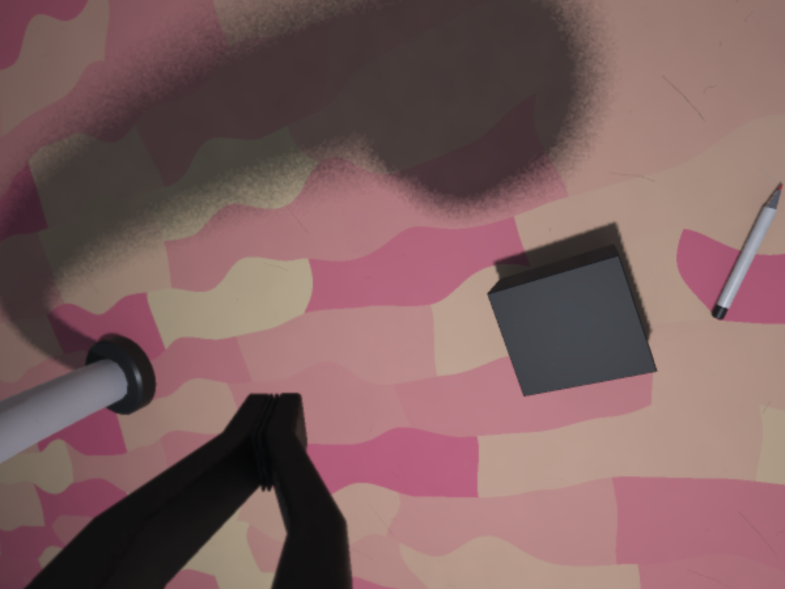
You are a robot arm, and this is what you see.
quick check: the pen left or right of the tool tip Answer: Right.
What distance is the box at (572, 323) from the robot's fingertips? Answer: 20 centimeters.
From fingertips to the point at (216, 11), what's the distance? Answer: 38 centimeters.
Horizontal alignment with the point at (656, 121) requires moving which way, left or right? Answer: Right.
